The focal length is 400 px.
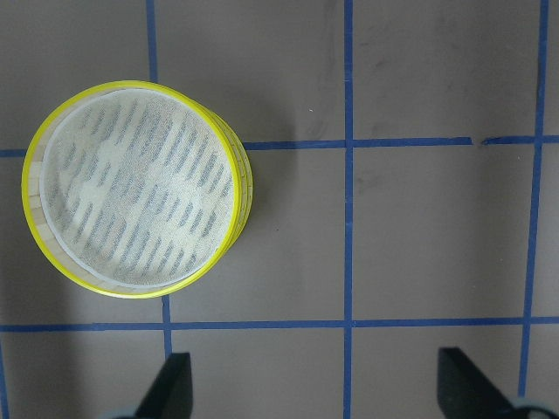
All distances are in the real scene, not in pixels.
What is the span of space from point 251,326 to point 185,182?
22.6 cm

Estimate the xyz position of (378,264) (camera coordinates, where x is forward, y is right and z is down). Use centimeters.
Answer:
(52.8, 12.3, 7.6)

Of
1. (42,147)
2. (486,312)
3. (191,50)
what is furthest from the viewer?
(486,312)

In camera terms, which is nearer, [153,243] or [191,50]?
[153,243]

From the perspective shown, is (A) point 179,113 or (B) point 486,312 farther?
(B) point 486,312

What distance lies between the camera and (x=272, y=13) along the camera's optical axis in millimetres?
487

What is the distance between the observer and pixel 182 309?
1.775 feet

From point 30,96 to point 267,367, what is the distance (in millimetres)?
468

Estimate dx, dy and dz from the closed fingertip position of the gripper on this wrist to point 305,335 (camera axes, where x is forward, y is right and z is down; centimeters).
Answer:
(38.3, 1.7, 11.3)

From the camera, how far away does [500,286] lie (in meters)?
0.528

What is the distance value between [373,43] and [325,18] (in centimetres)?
6.5

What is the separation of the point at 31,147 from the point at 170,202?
142 millimetres

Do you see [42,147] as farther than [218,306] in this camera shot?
No

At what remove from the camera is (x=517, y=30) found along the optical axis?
1.589 ft

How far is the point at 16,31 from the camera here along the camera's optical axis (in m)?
0.495

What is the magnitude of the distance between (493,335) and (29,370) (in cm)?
63.7

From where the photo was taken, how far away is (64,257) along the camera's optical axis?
0.417 metres

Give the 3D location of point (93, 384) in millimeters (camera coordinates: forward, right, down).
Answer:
(559, -267, 247)

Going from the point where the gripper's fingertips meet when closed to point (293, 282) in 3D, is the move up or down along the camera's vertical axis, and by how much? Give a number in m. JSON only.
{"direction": "down", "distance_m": 0.040}

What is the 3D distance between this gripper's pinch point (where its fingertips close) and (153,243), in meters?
0.320

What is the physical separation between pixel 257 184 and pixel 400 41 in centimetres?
24.8

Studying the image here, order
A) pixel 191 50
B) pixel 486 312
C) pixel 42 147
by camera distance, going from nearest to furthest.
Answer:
pixel 42 147, pixel 191 50, pixel 486 312

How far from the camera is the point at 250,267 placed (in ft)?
1.743

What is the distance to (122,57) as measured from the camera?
49.7 cm

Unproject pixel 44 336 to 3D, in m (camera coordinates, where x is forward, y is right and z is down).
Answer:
(0.550, -0.329, 0.178)

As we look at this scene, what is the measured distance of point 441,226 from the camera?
0.519 meters

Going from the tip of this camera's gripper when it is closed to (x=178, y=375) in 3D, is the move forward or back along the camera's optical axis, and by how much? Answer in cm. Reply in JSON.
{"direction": "back", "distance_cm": 3.3}
